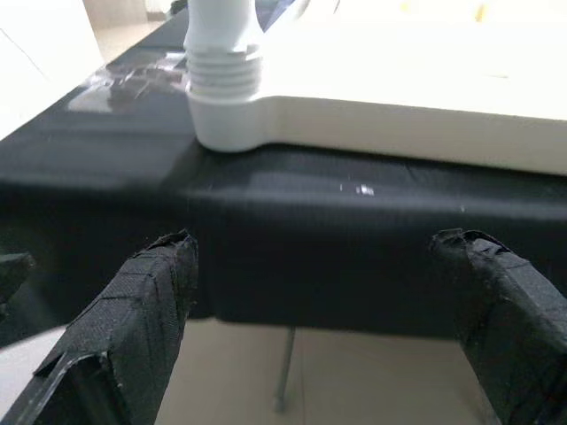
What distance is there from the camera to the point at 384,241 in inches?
7.63

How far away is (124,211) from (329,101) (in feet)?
0.445

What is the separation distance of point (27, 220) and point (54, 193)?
25 millimetres

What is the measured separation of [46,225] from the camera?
0.211m

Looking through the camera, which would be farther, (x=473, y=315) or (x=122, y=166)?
(x=122, y=166)

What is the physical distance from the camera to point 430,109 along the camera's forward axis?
0.206 m

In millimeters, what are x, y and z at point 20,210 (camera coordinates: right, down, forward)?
(-154, 1, 208)

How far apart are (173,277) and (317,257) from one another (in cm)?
12.5

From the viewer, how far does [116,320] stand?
0.065m

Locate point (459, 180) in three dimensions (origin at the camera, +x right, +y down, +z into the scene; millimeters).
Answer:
(105, -17, 212)

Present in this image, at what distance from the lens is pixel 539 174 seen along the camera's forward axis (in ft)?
0.720

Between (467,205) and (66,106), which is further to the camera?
(66,106)

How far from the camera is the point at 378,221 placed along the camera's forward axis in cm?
19.4

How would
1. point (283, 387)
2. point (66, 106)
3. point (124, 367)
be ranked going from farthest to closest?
point (283, 387), point (66, 106), point (124, 367)

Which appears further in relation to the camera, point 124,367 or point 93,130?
point 93,130

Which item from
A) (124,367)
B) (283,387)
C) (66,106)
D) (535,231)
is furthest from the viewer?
(283,387)

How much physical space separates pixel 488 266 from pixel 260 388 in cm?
85.2

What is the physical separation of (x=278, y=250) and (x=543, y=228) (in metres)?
0.143

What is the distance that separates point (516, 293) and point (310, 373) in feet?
2.857

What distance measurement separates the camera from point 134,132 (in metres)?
0.249

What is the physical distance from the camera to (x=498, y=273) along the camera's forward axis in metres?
0.077

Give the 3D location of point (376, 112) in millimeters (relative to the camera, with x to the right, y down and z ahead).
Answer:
(56, -57, 213)

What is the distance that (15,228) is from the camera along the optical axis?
21.3cm
